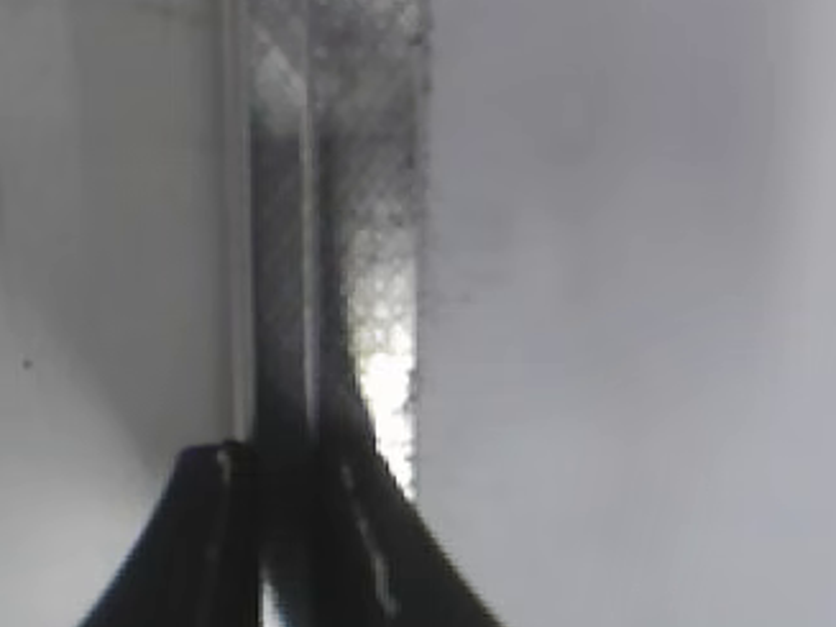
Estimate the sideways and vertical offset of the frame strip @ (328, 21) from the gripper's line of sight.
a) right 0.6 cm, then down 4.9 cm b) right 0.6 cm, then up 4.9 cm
b
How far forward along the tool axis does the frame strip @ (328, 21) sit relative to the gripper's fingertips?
0.7 cm.
